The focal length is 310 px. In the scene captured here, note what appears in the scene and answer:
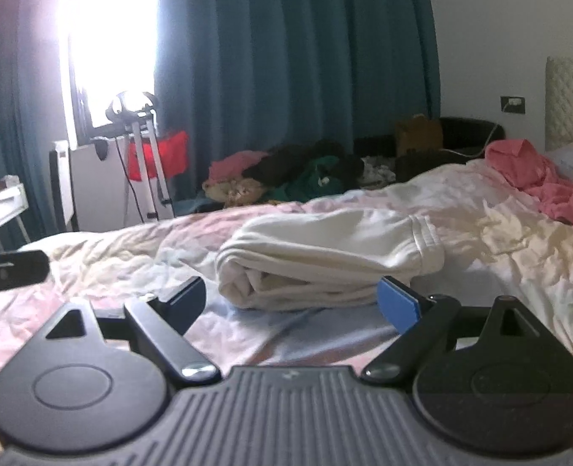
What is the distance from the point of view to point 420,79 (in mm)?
1827

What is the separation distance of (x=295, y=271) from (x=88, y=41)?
211.7cm

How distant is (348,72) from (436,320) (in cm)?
197.0

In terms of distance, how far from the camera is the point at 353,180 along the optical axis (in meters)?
1.488

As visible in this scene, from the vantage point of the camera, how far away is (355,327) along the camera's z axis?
1.296 ft

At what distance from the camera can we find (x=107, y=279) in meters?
0.624

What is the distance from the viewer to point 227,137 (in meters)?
1.752

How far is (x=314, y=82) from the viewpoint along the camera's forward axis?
5.669 ft

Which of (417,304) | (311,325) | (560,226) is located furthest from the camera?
(560,226)

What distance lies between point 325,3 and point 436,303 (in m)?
2.071

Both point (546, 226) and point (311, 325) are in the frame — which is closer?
point (311, 325)

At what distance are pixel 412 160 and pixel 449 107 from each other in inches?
29.11

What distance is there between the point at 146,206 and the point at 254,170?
58.0 centimetres

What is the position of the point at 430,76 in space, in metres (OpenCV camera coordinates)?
(1.001, -1.075, 1.825)

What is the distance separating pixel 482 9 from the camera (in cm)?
121.0

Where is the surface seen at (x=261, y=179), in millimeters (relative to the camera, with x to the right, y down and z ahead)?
(-127, -272, 1577)

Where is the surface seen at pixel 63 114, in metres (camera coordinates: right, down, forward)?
(-1.466, -0.740, 1.565)

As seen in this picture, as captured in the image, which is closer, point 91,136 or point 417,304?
point 417,304

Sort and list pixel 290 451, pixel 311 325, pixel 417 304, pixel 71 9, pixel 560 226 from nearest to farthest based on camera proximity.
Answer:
pixel 290 451
pixel 417 304
pixel 311 325
pixel 560 226
pixel 71 9

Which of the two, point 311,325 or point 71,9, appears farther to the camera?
point 71,9

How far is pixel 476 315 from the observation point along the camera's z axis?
0.077 metres

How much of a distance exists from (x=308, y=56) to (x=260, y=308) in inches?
66.72

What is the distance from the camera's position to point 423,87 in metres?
1.847
